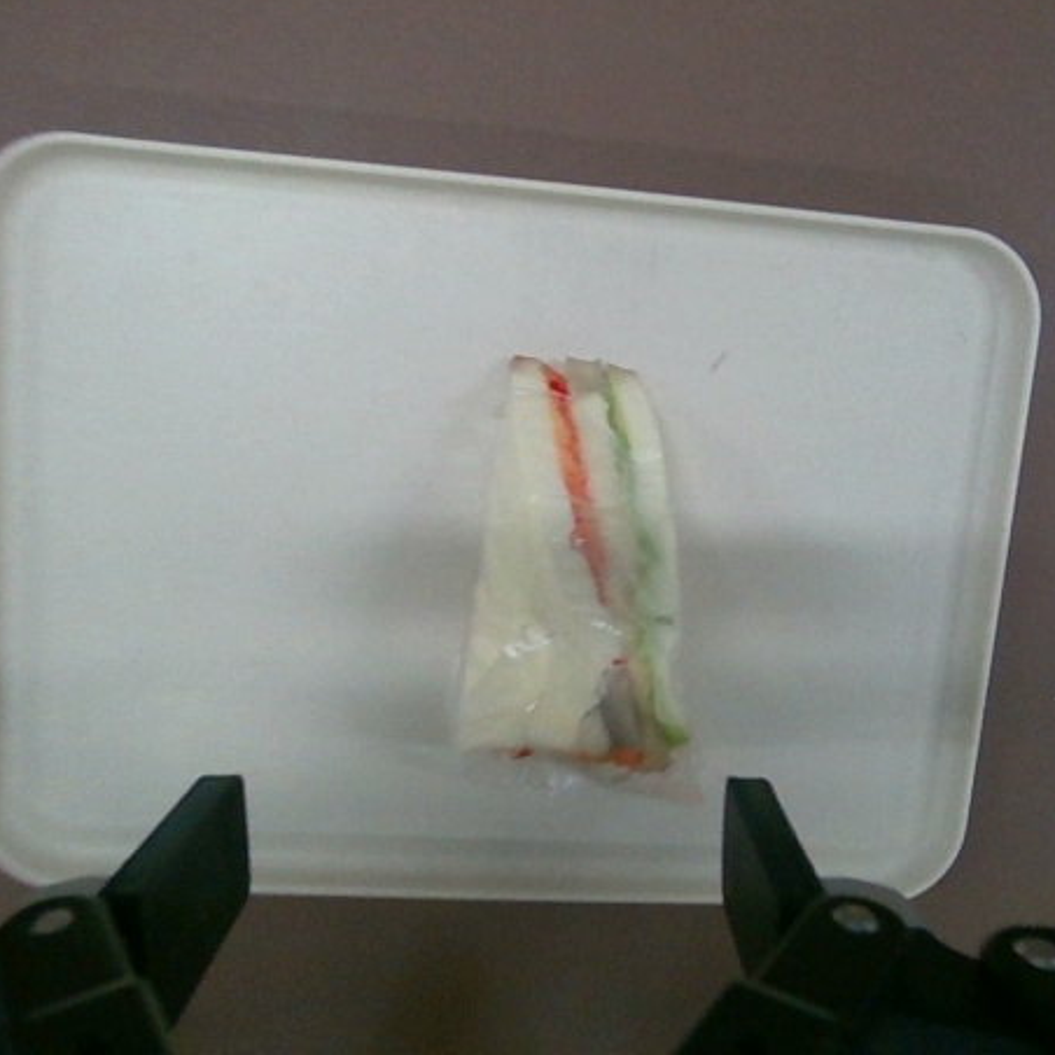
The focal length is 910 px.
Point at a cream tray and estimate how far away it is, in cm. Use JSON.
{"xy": [206, 449], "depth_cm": 31.8}
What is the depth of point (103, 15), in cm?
29.8
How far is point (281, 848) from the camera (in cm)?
34.1
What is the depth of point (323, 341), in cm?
31.7
